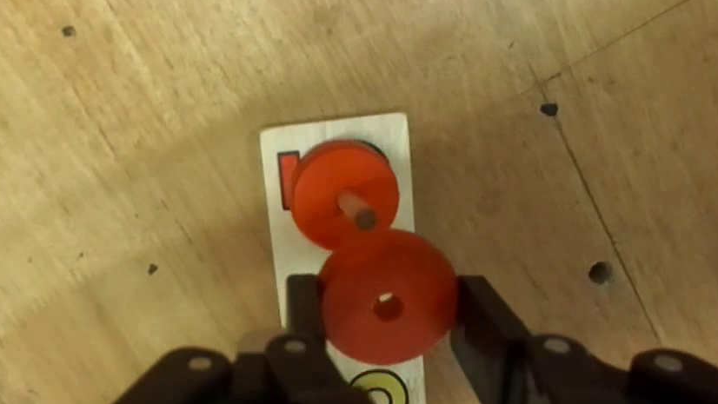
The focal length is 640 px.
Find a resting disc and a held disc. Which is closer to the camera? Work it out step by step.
Resting disc: at (323, 182), depth ≈ 22.4 cm
Held disc: at (396, 340), depth ≈ 16.6 cm
Depths: 16.6 < 22.4
Closer: held disc
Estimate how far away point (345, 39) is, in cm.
23.2
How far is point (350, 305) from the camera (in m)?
0.165
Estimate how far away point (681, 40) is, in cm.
23.4
